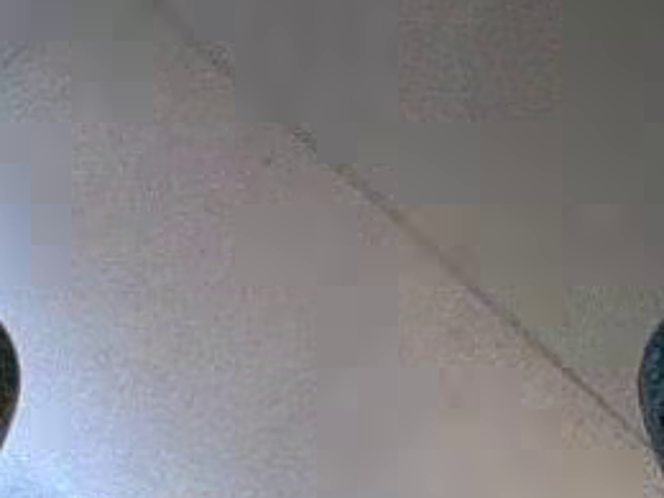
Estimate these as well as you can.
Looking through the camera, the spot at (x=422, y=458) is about 61.0 cm away.
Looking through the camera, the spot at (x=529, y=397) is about 61.0 cm away.
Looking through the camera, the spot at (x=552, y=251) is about 61.9 cm away.
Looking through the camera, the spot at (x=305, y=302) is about 62.4 cm away.
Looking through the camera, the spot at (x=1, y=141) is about 64.9 cm away.
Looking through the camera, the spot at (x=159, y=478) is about 61.7 cm away.
